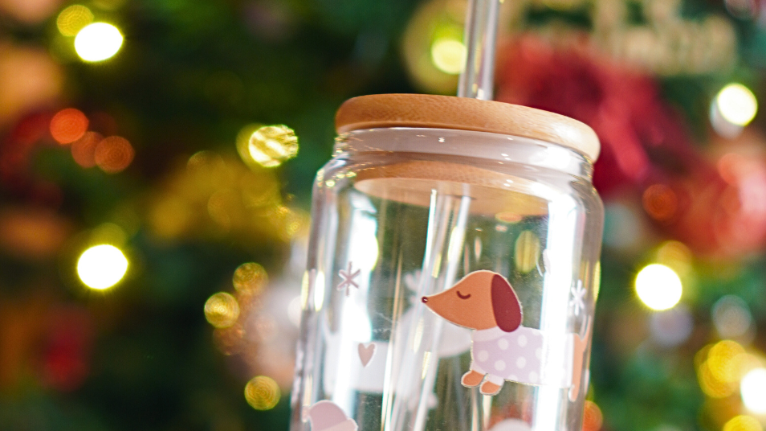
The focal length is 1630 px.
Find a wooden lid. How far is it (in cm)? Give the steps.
Location: (468, 120)
Edges: (341, 106), (596, 133)
Size in pixels = sqrt((596 - 341)^2 + (133 - 106)^2) = 256 px
Real size: about 5.7 cm
Distance = focal length * real size / size in pixels = 1630 * 5.7 / 256 = 36.3 cm
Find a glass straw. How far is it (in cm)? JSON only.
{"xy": [480, 36], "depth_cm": 38.8}
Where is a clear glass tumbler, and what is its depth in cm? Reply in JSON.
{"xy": [438, 423], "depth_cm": 37.9}
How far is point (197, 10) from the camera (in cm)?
63.5
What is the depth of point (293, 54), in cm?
68.6
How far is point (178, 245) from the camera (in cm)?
64.2
